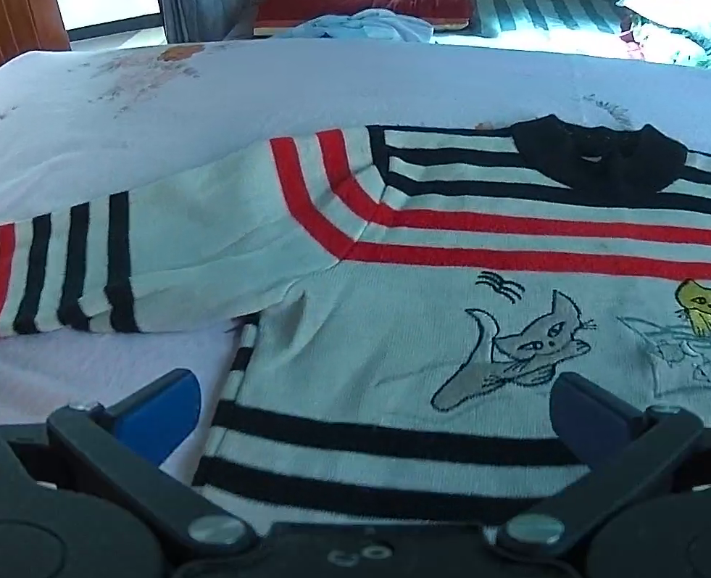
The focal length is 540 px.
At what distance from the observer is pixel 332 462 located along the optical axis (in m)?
0.248

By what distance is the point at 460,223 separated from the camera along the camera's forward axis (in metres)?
0.361

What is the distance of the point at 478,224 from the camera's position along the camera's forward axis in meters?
0.358

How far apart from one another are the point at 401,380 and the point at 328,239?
0.390ft

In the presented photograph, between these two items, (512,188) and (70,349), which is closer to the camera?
(70,349)

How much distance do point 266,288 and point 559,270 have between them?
0.183m

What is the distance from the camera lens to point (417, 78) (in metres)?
0.517

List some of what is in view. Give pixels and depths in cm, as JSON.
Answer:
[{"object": "sweater", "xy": [535, 321], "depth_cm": 29.7}, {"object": "black collar", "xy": [598, 154], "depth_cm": 40.5}]

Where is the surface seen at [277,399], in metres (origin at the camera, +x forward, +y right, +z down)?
(0.274, -0.040, 0.057)

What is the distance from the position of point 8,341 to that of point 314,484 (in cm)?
23.5

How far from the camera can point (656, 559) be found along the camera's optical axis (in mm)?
51

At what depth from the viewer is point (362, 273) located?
0.333 m

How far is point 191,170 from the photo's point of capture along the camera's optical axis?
1.428ft

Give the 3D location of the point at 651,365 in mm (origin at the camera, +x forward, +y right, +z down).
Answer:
(262, 161, 45)

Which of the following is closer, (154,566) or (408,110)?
(154,566)

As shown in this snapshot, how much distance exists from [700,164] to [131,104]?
57.1 centimetres

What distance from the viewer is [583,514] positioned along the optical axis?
0.064 meters

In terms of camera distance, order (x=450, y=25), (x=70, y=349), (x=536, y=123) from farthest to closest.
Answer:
(x=450, y=25) → (x=536, y=123) → (x=70, y=349)
